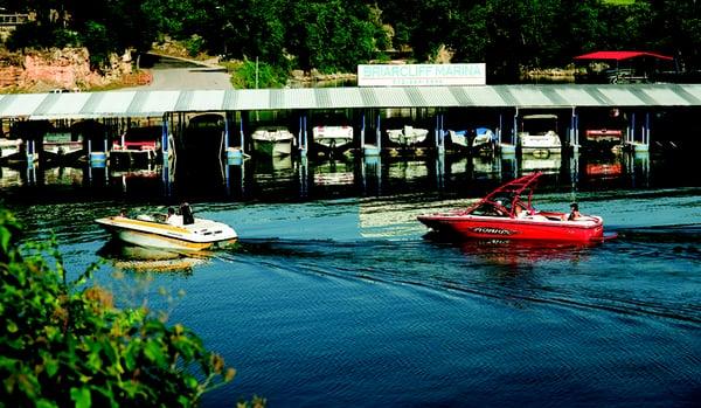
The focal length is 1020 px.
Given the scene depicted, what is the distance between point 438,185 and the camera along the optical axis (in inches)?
2525

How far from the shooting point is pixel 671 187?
202ft

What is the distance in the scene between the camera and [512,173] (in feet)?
230

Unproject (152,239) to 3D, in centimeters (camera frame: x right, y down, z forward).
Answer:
(-834, 148, 4309)

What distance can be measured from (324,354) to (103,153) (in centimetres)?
5328

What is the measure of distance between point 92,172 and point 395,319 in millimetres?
46802

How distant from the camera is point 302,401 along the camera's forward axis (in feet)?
81.7

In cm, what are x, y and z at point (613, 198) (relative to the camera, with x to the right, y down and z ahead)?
(1469, -33, 5703)

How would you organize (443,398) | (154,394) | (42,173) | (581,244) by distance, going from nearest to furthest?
(154,394) → (443,398) → (581,244) → (42,173)

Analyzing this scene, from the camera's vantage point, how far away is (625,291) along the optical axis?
33.9 meters

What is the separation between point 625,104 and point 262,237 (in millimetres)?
41236

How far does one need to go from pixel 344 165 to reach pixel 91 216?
27.7 meters

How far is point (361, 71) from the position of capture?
259 feet

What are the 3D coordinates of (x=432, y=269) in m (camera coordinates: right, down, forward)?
(3.06, 2.43, 38.00)

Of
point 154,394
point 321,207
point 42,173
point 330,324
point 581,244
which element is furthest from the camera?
point 42,173

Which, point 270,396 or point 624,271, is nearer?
point 270,396

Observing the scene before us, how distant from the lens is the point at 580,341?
1150 inches

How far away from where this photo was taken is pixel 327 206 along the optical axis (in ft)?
181

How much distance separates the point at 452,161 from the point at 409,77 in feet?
23.8

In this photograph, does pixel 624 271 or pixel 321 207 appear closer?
pixel 624 271

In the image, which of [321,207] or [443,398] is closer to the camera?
[443,398]

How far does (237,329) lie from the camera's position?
31.1 meters

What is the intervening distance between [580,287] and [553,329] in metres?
4.79
